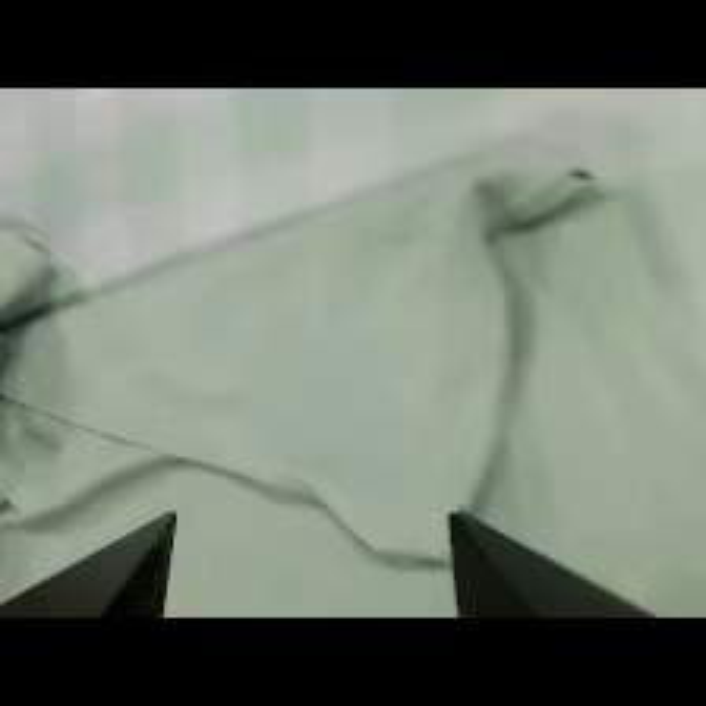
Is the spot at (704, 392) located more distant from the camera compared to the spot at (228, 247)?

no

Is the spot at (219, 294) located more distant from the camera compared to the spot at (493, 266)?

yes

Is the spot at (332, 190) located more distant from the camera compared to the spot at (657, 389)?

yes

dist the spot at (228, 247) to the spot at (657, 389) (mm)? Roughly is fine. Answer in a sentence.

Going straight from the spot at (228, 247) to the spot at (657, 389) covers 198 mm.

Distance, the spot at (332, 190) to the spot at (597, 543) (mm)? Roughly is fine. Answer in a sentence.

The estimated distance from the spot at (597, 543) to the spot at (332, 190) is 172 mm.

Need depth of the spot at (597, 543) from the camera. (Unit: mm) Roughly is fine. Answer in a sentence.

From the viewpoint of this photo, the spot at (597, 543) is 259 mm away.

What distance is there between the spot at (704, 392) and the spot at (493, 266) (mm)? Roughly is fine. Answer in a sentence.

A straight line from the spot at (704, 392) to the spot at (493, 266) would be 84 mm long.

